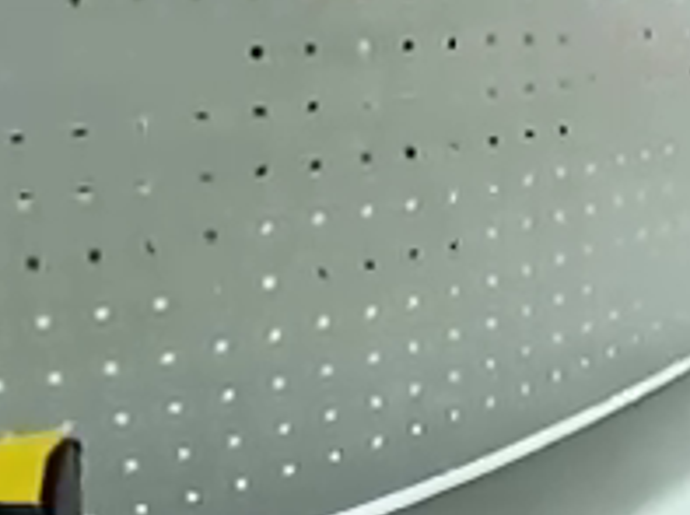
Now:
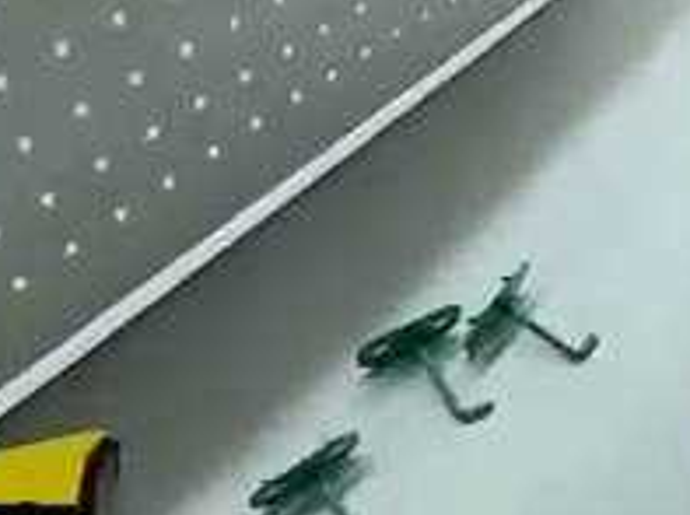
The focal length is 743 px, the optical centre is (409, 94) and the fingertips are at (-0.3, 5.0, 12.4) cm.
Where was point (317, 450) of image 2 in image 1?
out of view
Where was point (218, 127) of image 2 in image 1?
[299, 451]
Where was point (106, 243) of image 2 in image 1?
[175, 514]
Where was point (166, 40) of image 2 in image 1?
[261, 372]
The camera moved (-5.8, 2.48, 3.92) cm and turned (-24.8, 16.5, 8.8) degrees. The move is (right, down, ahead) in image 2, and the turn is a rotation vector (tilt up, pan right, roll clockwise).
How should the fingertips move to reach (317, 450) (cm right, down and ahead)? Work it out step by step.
In image 1: out of view, so can't triangulate
Depth by eye ≈ 22.0 cm
Right of the camera ≈ -3.0 cm
Down from the camera ≈ 11.6 cm
Offset = (right, down, depth) − fingertips = (-3.0, 11.6, 22.0) − (-0.3, 5.0, 12.4) = (-2.7, 6.6, 9.6) cm
Between the fingers? no
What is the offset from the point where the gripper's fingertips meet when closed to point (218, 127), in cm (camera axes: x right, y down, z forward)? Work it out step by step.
In image 1: (299, 451)
Lens distortion: large, but it mostly cancels out here
Without the rotation = (299, 451) rotated by (24.8, -16.5, -8.8) degrees = (119, 145)
Disparity in x = 119 − 218 = -99 px
Pixels from centre = 119 − 409 = -290 px
Depth = (focal length × move right − pixels from centre × move ahead) ÷ disparity = (743 × (-5.8) − (-290) × 3.92) ÷ (-99) = (-4309.4 − (-1136.8)) ÷ (-99) = -3172.6 ÷ (-99) = 32.0 cm
Right of the camera ≈ -8.4 cm
Down from the camera ≈ 1.5 cm
Offset = (right, down, depth) − fingertips = (-8.4, 1.5, 32.0) − (-0.3, 5.0, 12.4) = (-8.1, -3.5, 19.6) cm
Between the fingers? no
